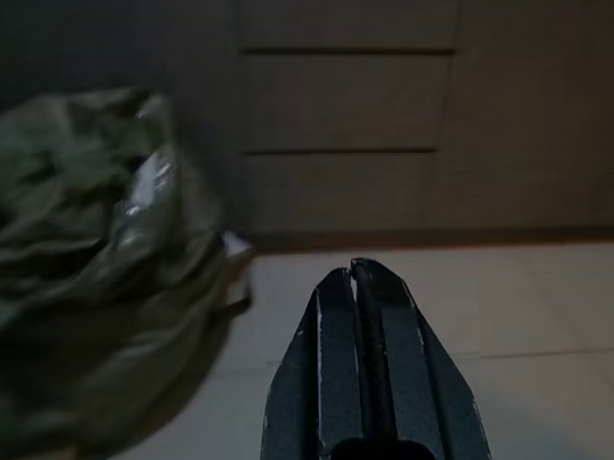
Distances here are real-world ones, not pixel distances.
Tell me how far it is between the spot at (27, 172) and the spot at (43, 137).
221 millimeters
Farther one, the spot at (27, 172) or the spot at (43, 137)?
the spot at (43, 137)
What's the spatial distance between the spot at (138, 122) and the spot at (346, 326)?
1030 millimeters
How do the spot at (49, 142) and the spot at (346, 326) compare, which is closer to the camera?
the spot at (346, 326)
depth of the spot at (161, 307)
942 millimeters
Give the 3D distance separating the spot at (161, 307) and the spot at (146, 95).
448 millimeters
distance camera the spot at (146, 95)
1099 millimeters
